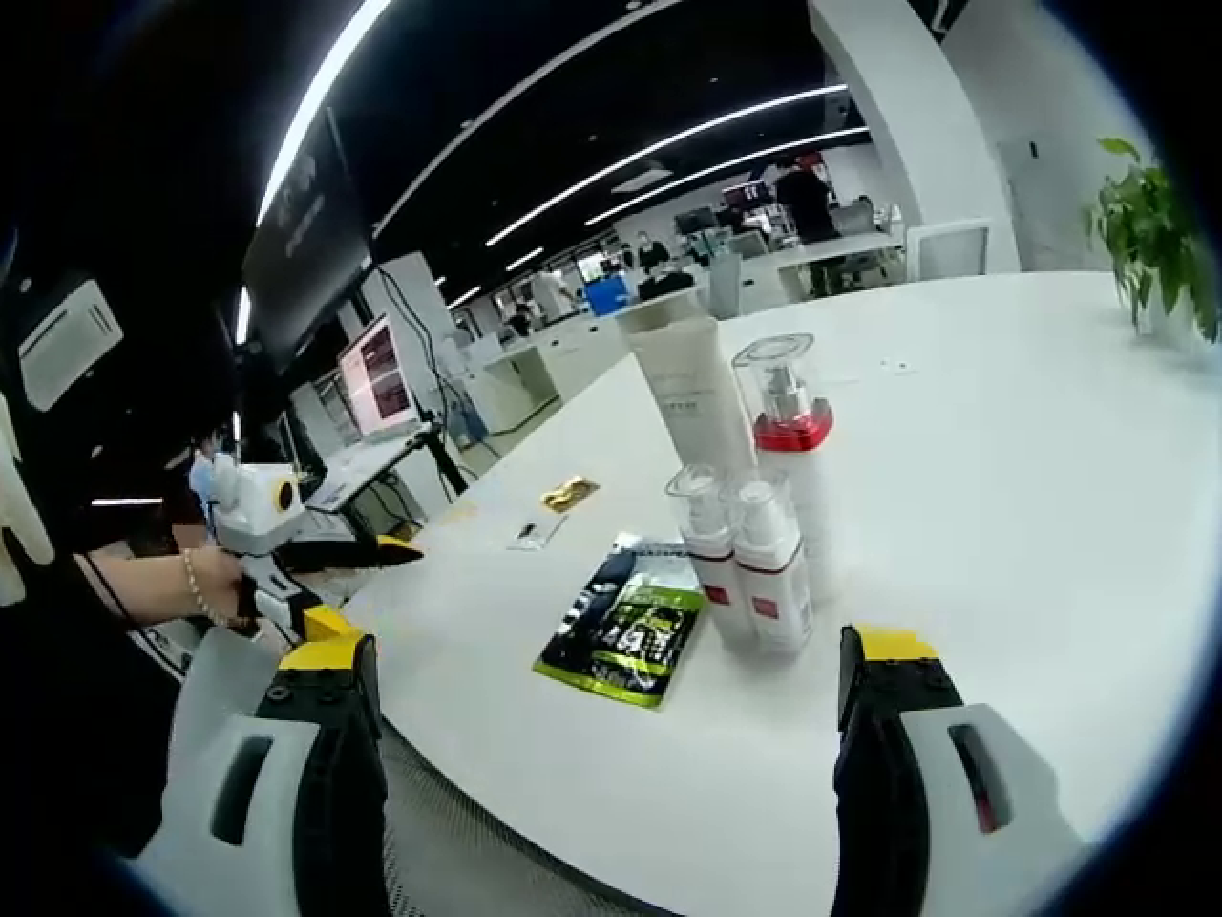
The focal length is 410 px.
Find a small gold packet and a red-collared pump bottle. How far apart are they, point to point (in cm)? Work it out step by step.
Small gold packet: at (575, 488), depth: about 54.4 cm
Red-collared pump bottle: at (791, 421), depth: about 18.3 cm
Gap in the image plane: about 14.3 cm
Depth gap = 54.4 - 18.3 = 36.1 cm
Total distance = sqrt(gap in the image plane^2 + depth gap^2) = sqrt(14.3^2 + 36.1^2) = 38.8 cm
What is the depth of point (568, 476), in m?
0.592
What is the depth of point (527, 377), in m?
4.065
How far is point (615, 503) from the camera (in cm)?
46.5
